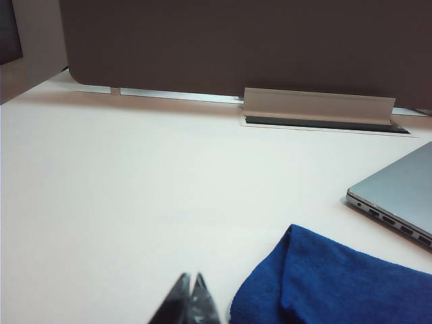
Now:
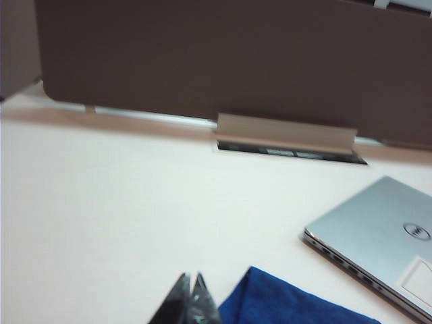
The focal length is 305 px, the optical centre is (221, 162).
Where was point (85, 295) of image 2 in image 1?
[117, 253]
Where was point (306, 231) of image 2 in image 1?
[349, 193]
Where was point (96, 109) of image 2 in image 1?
[122, 91]
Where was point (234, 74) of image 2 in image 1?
[260, 45]
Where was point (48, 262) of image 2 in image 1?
[79, 223]
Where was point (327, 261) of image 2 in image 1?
[375, 223]
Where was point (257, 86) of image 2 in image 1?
[285, 56]
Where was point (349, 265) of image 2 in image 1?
[402, 226]
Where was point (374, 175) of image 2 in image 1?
[418, 142]
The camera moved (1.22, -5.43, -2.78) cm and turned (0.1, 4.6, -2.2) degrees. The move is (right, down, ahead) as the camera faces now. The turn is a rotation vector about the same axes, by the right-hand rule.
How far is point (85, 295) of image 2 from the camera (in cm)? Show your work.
Same point in image 1: (117, 253)
Lens distortion: small
Without the rotation = (117, 253) rotated by (-0.1, -4.6, 2.2) degrees = (85, 252)
Disparity in y = 252 - 295 = -43 px
Pixels from centre = 252 - 162 = 90 px
Depth = (focal length * move down - pixels from centre * move ahead) / disparity = (305 * (-5.43) - 90 * (-2.78)) / (-43) = (-1656.15 - (-250.2)) / (-43) = -1405.95 / (-43) = 32.7 cm
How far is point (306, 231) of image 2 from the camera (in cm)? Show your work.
Same point in image 1: (349, 193)
Lens distortion: small
Without the rotation = (349, 193) rotated by (-0.1, -4.6, 2.2) degrees = (320, 197)
Disparity in y = 197 - 231 = -34 px
Pixels from centre = 197 - 162 = 35 px
Depth = (focal length * move down - pixels from centre * move ahead) / disparity = (305 * (-5.43) - 35 * (-2.78)) / (-34) = (-1656.15 - (-97.3)) / (-34) = -1558.85 / (-34) = 45.8 cm
